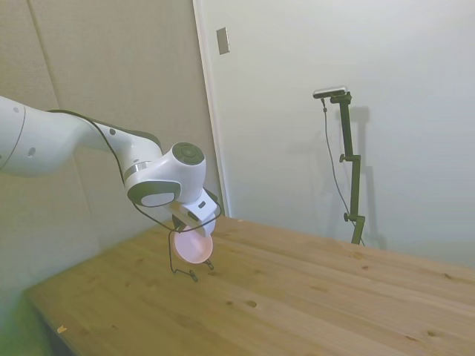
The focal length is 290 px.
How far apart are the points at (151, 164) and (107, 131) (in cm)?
10.9
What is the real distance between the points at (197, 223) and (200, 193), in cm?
9.6
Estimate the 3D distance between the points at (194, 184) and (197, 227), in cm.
16.1
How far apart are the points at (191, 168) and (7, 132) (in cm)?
30.7
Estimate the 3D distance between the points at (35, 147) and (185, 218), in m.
0.409
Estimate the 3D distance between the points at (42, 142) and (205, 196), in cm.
37.7
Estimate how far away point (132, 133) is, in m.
0.655
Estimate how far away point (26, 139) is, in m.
0.416
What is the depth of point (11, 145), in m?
0.405
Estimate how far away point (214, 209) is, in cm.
72.3
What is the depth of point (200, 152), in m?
0.631
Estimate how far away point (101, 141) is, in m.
0.599
